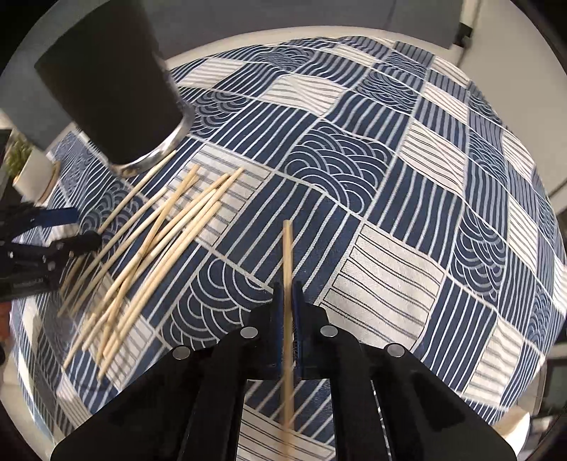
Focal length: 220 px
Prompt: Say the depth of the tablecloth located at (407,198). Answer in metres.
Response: 0.146 metres

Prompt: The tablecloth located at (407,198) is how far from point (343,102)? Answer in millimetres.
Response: 119 millimetres

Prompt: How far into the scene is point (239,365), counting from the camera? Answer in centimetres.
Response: 6.2 centimetres

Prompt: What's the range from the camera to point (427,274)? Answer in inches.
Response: 4.9 inches

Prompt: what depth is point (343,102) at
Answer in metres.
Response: 0.186 metres

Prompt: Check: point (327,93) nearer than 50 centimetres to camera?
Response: Yes

